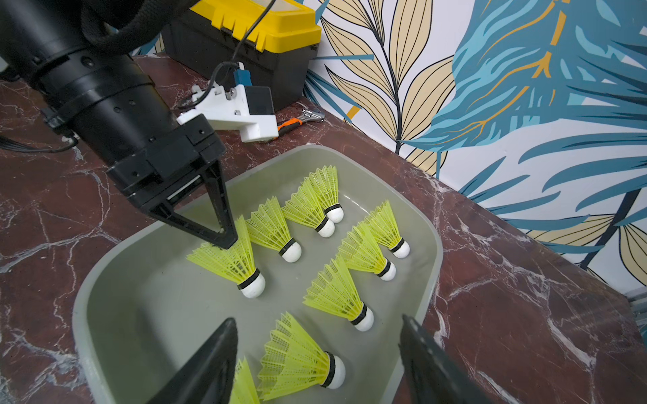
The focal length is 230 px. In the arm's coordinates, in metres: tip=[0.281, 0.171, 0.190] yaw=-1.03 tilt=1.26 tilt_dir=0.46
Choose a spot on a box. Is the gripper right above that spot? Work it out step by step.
Box: at (81, 315)
Spot straight below the gripper: (277, 384)
Error right in the picture ≈ -0.154 m
Error up in the picture ≈ 0.031 m
Picture right, in the arm's axes = (cos(yaw), sin(yaw)) = (cos(-1.03), sin(-1.03)) = (0.515, -0.857)
Picture up, in the arm's axes = (-sin(yaw), cos(yaw)) = (0.857, 0.515)
Move = error right × picture right + error up × picture up = -0.154 × (0.515, -0.857) + 0.031 × (0.857, 0.515) = (-0.053, 0.148) m
New position = tip + move = (0.281, 0.171) + (-0.053, 0.148) = (0.228, 0.319) m
Length of the move = √((-0.053)² + 0.148²) = 0.157 m
Lined up (within 0.02 m)? 0.157 ≥ 0.02, so no
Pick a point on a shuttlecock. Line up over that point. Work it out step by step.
Shuttlecock: at (237, 265)
Spot straight below the gripper: (277, 384)
Error right in the picture ≈ -0.056 m
Error up in the picture ≈ 0.097 m
Picture right, in the arm's axes = (cos(yaw), sin(yaw)) = (cos(-1.03), sin(-1.03)) = (0.515, -0.857)
Picture up, in the arm's axes = (-sin(yaw), cos(yaw)) = (0.857, 0.515)
Move = error right × picture right + error up × picture up = -0.056 × (0.515, -0.857) + 0.097 × (0.857, 0.515) = (0.054, 0.098) m
New position = tip + move = (0.281, 0.171) + (0.054, 0.098) = (0.335, 0.269) m
Length of the move = √(0.054² + 0.098²) = 0.112 m
Lined up already (within 0.02 m)? 0.112 ≥ 0.02, so no
